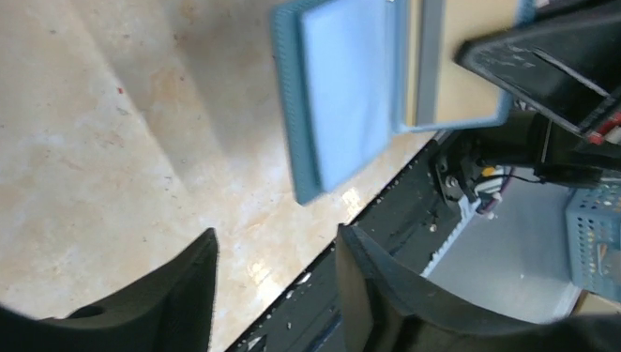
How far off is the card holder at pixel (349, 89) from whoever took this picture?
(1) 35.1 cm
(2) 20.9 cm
2
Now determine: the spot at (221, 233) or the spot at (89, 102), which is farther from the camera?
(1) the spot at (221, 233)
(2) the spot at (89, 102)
1
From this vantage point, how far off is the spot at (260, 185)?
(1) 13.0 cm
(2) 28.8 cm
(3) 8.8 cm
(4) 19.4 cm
2
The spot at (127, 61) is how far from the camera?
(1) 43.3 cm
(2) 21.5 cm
2
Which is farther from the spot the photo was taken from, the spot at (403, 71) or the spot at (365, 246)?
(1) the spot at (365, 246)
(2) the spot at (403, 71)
2
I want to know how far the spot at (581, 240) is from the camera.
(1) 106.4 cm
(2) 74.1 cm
2
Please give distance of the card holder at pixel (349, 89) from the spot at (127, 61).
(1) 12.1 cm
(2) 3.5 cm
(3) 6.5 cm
1
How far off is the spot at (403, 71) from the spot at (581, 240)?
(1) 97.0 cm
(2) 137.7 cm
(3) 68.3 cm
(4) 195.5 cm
3
